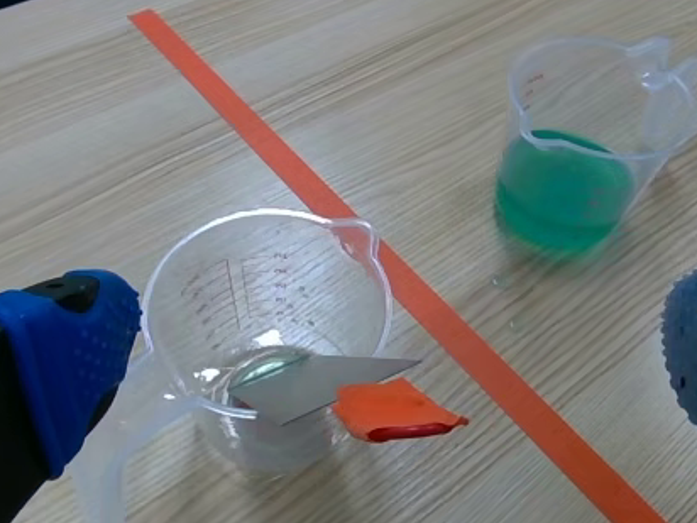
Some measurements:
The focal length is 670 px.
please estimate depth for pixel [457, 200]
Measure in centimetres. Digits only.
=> 39.9
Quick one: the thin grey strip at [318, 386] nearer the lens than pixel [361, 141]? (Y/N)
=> Y
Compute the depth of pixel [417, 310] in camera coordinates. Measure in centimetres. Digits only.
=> 35.0
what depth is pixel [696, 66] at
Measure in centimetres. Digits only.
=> 36.0
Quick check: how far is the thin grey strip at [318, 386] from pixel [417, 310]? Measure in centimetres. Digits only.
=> 12.8
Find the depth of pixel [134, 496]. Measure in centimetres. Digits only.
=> 28.6
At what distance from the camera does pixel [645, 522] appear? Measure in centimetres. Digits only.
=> 28.8
